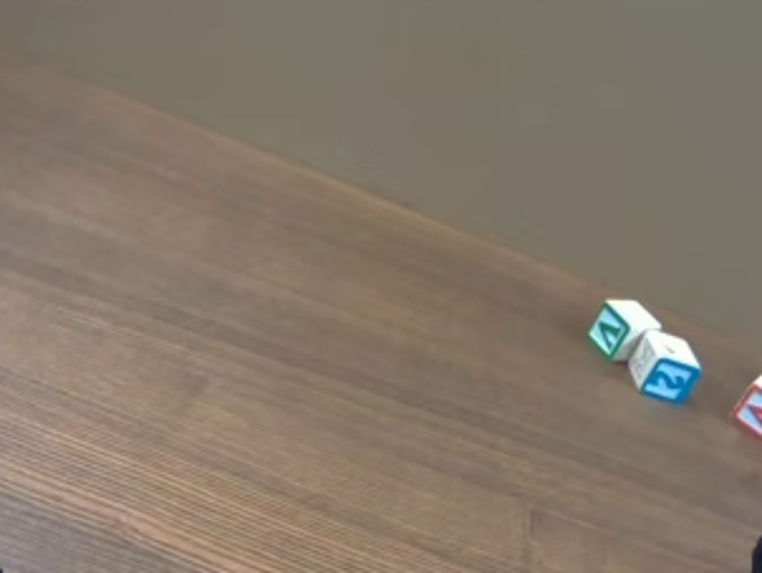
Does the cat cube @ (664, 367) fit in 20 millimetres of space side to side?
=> No.
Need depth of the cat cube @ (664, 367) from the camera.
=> About 0.511 metres.
